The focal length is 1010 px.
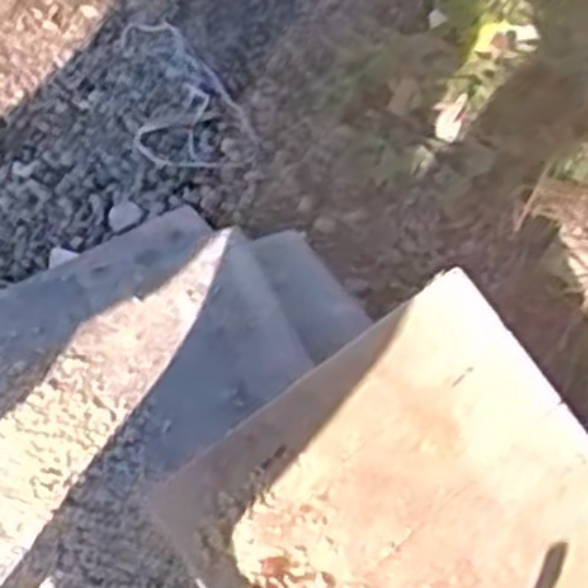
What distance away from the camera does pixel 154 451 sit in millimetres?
578

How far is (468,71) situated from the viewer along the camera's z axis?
84.7 centimetres

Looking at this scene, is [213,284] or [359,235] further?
[359,235]

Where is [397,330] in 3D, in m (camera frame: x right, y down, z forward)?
(0.058, 0.021, 0.579)

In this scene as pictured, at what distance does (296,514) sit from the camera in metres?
0.526

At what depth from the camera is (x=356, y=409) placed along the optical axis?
1.823 feet

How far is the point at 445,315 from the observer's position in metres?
0.592

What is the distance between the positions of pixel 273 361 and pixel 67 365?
0.128 m

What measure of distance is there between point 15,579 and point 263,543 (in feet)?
0.437

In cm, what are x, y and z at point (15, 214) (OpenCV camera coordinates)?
(-21.9, -6.2, 77.7)

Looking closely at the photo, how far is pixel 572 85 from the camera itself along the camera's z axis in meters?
0.800

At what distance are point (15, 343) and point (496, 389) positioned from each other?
0.294 m

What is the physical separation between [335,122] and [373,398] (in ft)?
1.117

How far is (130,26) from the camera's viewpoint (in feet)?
2.992

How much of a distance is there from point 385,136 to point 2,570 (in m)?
0.471

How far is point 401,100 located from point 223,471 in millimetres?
427

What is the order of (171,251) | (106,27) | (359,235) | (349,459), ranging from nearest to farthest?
1. (349,459)
2. (171,251)
3. (359,235)
4. (106,27)

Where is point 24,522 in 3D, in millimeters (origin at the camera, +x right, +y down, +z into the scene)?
(-148, 126, 543)

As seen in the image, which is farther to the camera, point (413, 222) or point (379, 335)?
point (413, 222)

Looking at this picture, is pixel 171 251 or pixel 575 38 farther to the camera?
pixel 575 38

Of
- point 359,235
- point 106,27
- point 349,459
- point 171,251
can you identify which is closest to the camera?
point 349,459

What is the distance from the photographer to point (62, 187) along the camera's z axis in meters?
0.794

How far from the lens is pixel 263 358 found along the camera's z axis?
2.055 ft
